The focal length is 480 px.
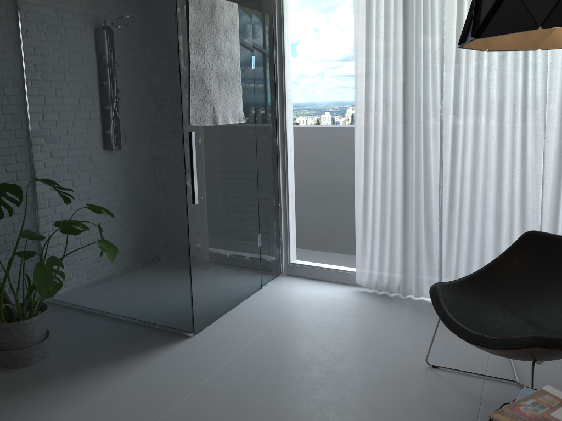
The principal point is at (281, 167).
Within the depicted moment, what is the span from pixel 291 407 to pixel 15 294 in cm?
161

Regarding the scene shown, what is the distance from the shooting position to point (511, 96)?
306 cm

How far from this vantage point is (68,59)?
3.21 meters

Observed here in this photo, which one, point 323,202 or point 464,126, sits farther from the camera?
point 323,202

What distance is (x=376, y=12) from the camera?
3.34m

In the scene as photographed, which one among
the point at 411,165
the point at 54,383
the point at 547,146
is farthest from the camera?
the point at 411,165

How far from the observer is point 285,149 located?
391 cm

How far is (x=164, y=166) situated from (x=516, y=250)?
2.08 metres

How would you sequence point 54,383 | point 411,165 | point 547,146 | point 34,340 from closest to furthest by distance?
point 54,383, point 34,340, point 547,146, point 411,165

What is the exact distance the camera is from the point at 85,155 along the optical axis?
3.25m

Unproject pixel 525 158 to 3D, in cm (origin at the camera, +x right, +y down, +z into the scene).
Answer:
(152, -5, 301)

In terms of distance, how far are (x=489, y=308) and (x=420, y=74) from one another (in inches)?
62.0

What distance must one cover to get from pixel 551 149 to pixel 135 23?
266 cm

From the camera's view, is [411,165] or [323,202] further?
[323,202]

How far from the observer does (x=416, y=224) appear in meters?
3.40

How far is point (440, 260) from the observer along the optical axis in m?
3.37

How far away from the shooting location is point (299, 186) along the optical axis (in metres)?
3.95

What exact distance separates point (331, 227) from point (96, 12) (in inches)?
90.0

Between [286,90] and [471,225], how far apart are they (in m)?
1.70

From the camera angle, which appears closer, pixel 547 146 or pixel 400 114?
pixel 547 146

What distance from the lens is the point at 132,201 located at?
10.2 feet

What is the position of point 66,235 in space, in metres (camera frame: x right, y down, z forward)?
(-1.53, 0.49, 3.45)

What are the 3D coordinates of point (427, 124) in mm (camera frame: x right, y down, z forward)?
(988, -292, 3276)
